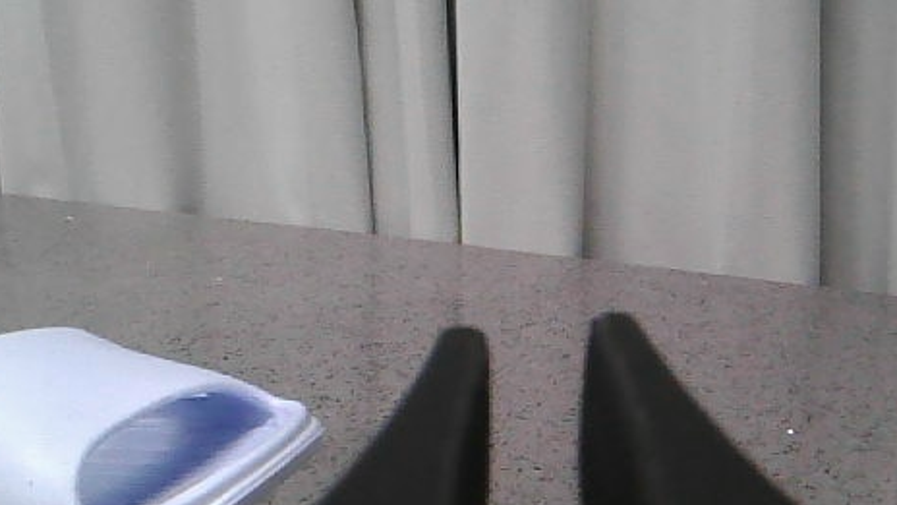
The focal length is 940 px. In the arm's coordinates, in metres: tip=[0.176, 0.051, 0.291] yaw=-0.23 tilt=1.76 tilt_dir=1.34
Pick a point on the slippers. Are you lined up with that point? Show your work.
Slippers: pixel (87, 453)
Spot straight below the gripper: below the picture
Gap right in the picture ≈ -0.129 m
Gap up in the picture ≈ 0.142 m
Picture right, in the arm's axes = (cos(yaw), sin(yaw)) = (cos(-0.23), sin(-0.23)) = (0.974, -0.228)
Picture up, in the arm's axes = (-sin(yaw), cos(yaw)) = (0.228, 0.974)
Move = gap right × picture right + gap up × picture up = -0.129 × (0.974, -0.228) + 0.142 × (0.228, 0.974) = (-0.093, 0.168) m
Target = tip + move = (0.176, 0.051) + (-0.093, 0.168) = (0.083, 0.219) m
Length of the move = √((-0.093)² + 0.168²) = 0.192 m
Lined up (within 0.02 m)? 0.192 ≥ 0.02, so no
